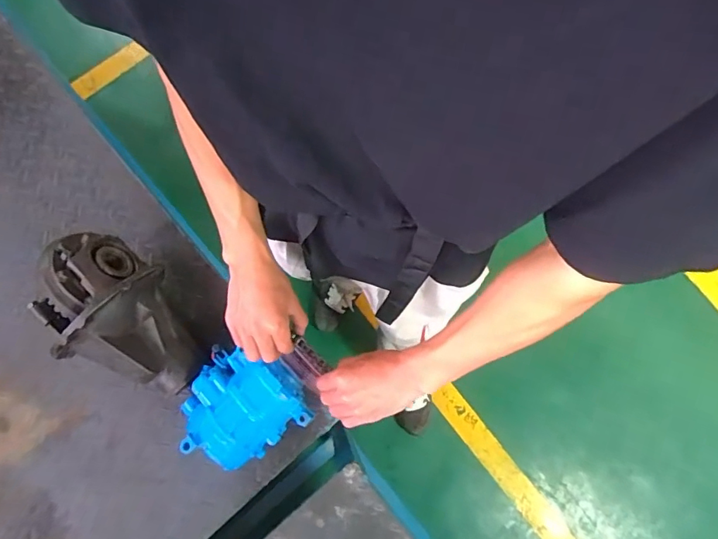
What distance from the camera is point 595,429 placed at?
1.589 meters

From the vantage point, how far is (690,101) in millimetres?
217

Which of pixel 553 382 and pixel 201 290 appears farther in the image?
pixel 553 382

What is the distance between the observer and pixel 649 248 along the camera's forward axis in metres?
0.321

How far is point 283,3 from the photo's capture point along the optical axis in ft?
0.892

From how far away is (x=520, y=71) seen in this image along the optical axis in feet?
0.813

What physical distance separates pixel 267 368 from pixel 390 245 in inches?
11.23

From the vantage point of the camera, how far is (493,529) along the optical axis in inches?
57.32

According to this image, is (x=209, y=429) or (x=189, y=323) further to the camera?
(x=189, y=323)

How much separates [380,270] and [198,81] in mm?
328

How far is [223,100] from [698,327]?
1835mm

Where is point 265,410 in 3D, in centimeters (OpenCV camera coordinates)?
(-14.0, 20.9, 68.3)

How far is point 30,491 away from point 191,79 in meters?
0.774

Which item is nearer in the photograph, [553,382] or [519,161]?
[519,161]

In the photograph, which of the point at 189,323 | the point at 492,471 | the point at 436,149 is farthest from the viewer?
the point at 492,471

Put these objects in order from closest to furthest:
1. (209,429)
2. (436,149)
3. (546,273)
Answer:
(436,149)
(546,273)
(209,429)

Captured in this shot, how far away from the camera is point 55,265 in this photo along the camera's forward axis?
61.9 centimetres

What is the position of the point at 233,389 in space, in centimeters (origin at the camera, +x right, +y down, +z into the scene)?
(-18.8, 18.0, 68.6)

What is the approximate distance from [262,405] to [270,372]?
0.167 feet

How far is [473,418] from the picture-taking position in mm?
1543

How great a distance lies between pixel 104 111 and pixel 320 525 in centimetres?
153.6

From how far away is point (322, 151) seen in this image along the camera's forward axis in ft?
1.260

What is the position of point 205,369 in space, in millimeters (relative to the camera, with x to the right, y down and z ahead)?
(-241, 157, 716)
